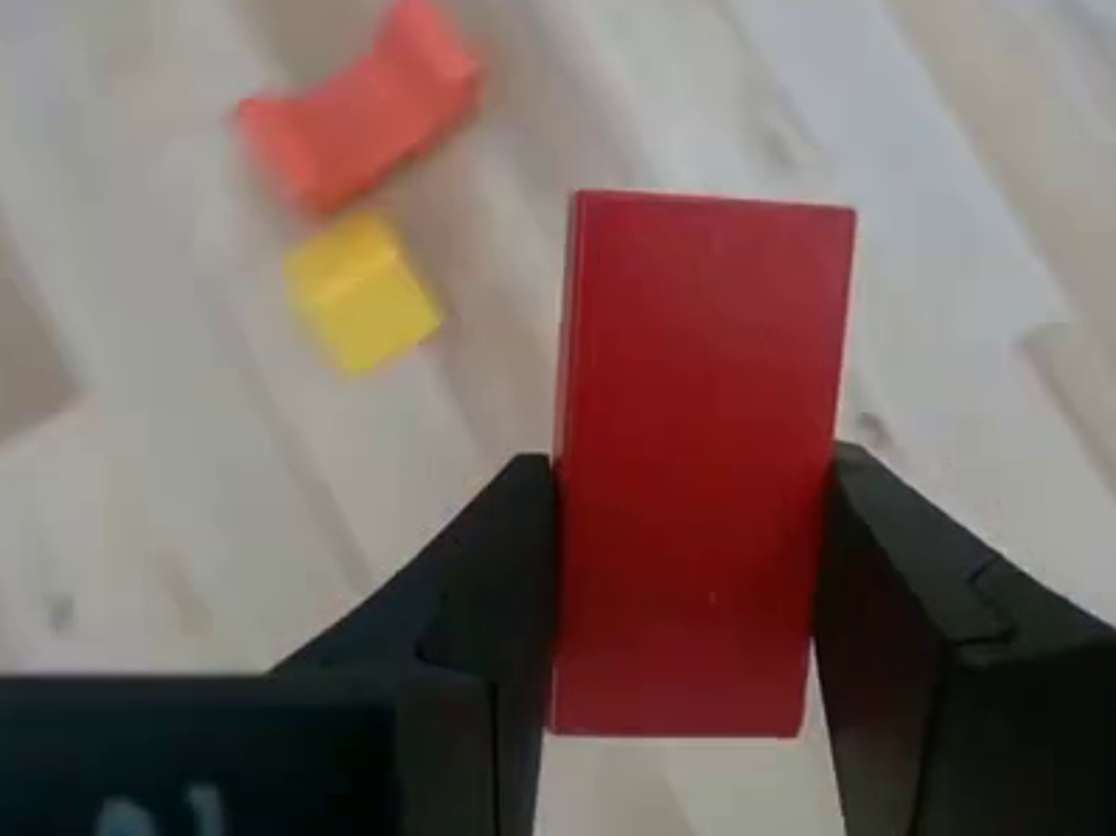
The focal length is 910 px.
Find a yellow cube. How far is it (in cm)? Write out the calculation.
Location: (357, 290)
Opposite edges: (323, 230), (396, 359)
Size in pixels = √((396 - 323)² + (359 - 230)²) = 148 px
Physical size ≈ 4.0 cm
Distance from the camera = focal length · physical size / size in pixels = 910 · 4.0 / 148 = 24.6 cm
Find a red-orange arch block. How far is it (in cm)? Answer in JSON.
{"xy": [365, 102], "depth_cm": 25.1}
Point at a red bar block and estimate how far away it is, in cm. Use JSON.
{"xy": [699, 391], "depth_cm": 9.3}
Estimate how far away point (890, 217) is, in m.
0.272
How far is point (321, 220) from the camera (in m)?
0.251
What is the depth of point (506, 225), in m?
0.263
